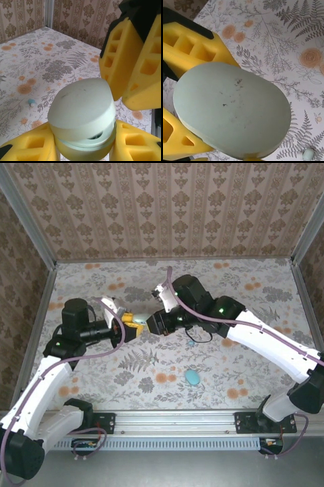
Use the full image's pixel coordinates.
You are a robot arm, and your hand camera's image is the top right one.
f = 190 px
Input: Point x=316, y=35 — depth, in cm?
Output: Approx. 39.4 cm.
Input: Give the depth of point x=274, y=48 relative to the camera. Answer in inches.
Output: Approx. 16.7 in.
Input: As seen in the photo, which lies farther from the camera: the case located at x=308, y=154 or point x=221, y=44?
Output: The case located at x=308, y=154.
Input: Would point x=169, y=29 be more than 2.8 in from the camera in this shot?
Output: Yes.
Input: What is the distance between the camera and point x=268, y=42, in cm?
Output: Approx. 43.7 cm.
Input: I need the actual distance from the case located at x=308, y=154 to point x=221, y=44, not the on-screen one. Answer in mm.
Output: Approx. 272 mm.
